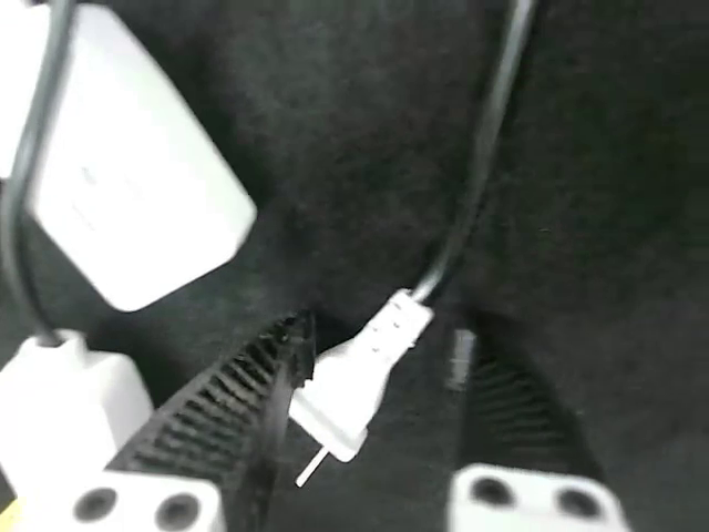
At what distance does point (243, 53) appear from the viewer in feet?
0.317

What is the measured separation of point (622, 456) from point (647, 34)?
0.104m

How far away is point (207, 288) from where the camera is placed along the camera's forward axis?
12.4 centimetres

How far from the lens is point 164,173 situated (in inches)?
3.80

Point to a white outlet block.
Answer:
[123, 188]

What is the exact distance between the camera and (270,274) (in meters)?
0.119

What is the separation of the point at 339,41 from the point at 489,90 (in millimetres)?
30

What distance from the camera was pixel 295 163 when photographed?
0.346 feet

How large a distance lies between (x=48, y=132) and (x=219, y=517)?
0.076 meters

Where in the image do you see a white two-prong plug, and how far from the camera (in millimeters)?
(357, 382), 126 millimeters

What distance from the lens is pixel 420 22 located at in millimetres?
92

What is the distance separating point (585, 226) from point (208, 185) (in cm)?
8.0

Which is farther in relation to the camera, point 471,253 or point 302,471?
point 302,471

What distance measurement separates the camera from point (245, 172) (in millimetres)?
109

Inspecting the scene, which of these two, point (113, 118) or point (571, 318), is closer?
point (113, 118)

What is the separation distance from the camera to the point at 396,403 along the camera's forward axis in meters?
0.133

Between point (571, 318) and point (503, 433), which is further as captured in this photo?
point (571, 318)

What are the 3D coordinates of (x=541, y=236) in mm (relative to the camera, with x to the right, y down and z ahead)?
(39, -7, 110)

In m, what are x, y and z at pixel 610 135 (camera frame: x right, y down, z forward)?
(0.049, -0.026, 0.100)
